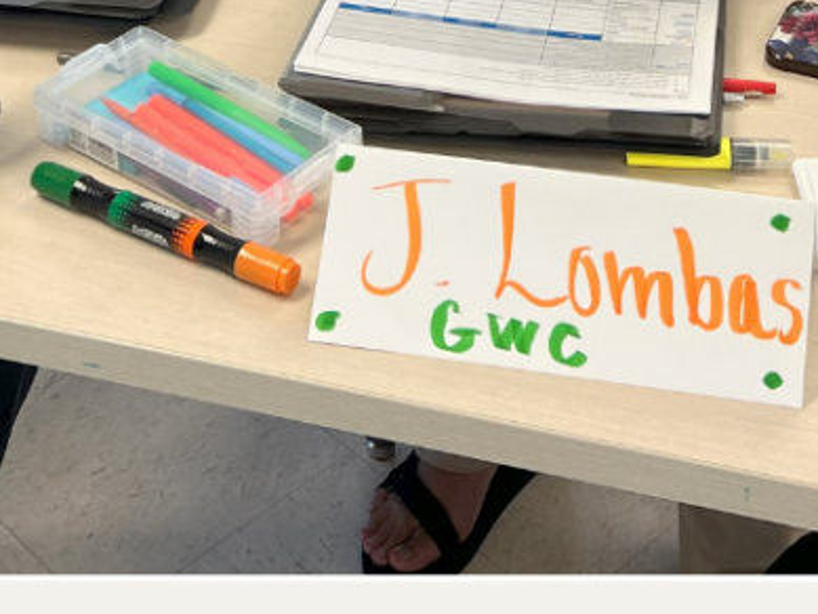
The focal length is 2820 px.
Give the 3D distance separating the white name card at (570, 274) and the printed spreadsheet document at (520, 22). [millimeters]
262 millimeters
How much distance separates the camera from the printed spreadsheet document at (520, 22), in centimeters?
185.3 centimeters
